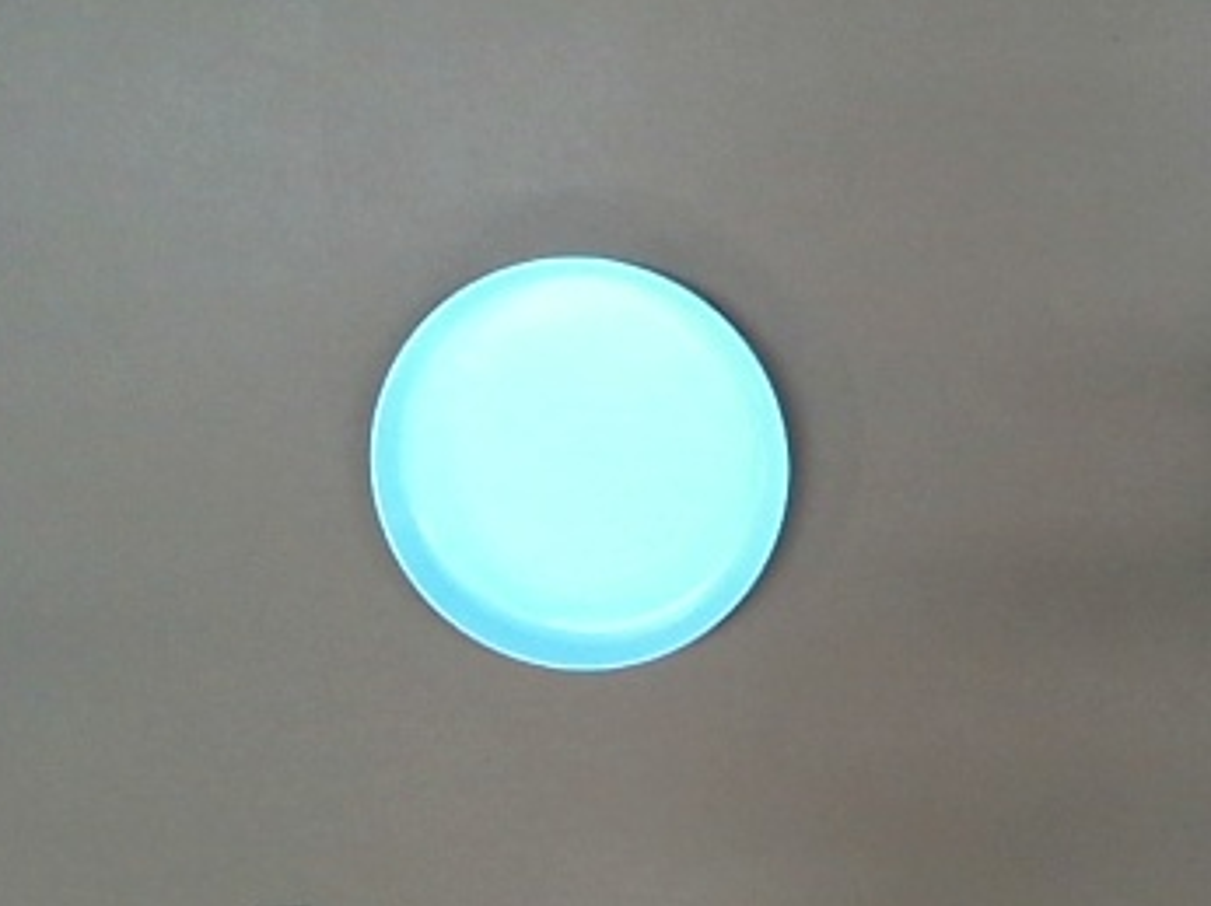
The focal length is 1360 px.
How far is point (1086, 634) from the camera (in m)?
0.63
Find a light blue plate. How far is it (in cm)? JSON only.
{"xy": [575, 432], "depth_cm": 61.4}
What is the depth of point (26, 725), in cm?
64.9
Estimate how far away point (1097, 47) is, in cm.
58.3
